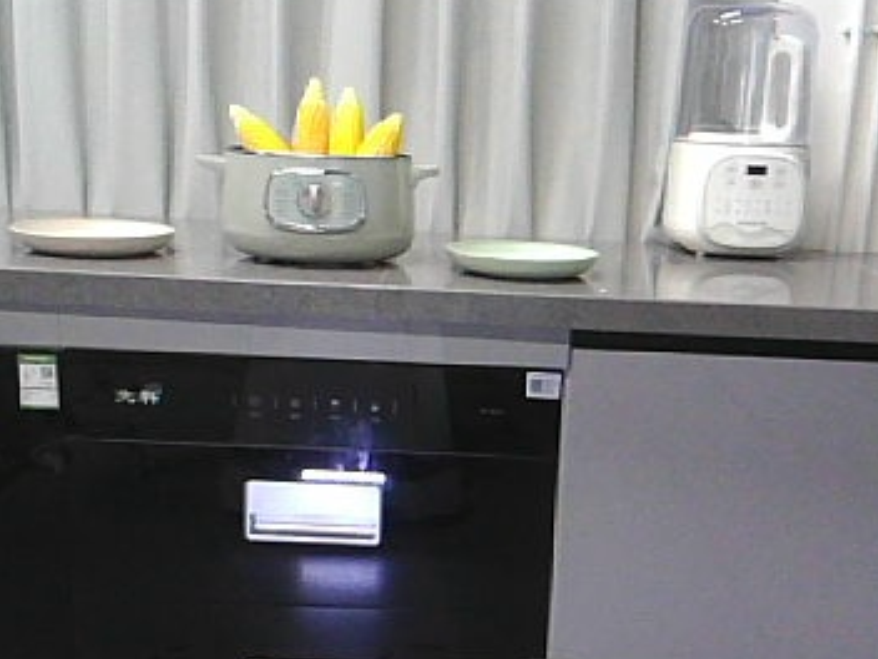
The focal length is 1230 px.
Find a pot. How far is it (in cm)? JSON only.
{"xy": [295, 208], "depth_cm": 148.9}
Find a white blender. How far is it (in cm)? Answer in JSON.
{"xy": [739, 153], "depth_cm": 181.1}
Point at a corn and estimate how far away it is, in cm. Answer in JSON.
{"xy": [255, 133], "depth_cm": 160.8}
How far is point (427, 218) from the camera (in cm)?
203.3
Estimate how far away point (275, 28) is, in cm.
191.9
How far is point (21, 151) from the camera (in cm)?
200.0
